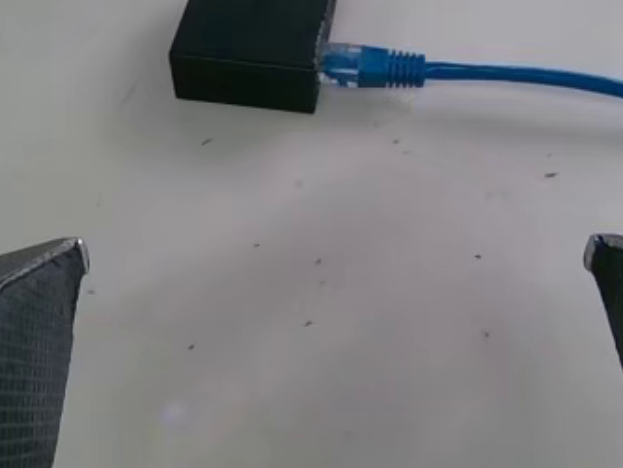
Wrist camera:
The distance from the camera to the point at (x=155, y=148) is 19.8 centimetres.
In camera coordinates, the point at (x=45, y=357) has a depth of 8.4 centimetres.
The direct distance between the point at (x=155, y=148) and the point at (x=45, y=357) works out to 12.1 centimetres.
